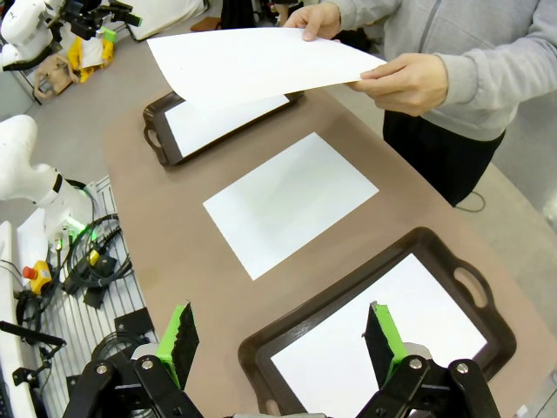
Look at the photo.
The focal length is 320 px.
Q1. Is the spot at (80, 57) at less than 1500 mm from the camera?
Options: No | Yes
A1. No

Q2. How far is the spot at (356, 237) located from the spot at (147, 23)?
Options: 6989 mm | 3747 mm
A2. 3747 mm

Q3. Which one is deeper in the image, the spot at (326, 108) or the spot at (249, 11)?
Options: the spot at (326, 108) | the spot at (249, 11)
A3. the spot at (249, 11)

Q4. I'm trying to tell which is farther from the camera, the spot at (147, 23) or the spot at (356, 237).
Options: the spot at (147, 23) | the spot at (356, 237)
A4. the spot at (147, 23)

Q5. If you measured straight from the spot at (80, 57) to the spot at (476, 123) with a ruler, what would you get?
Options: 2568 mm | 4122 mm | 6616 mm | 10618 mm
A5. 4122 mm

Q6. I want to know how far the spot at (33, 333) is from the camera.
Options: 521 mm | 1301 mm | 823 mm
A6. 521 mm

